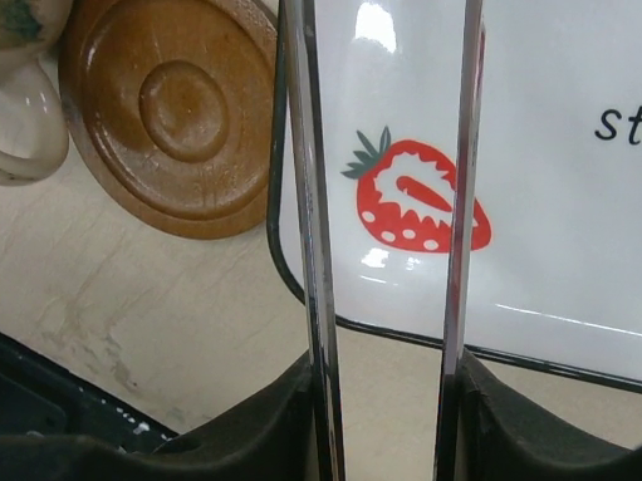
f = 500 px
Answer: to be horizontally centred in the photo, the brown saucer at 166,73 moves right.
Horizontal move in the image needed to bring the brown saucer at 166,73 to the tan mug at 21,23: left.
